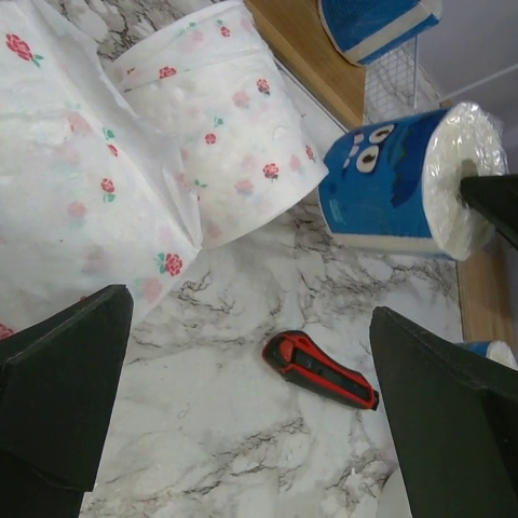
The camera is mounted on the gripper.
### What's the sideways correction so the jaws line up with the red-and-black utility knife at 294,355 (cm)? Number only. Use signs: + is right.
3.1

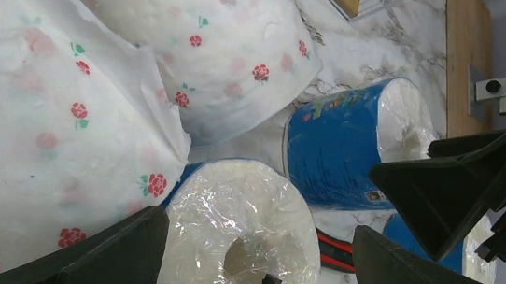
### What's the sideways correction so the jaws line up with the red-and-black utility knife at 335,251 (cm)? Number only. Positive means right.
8.0

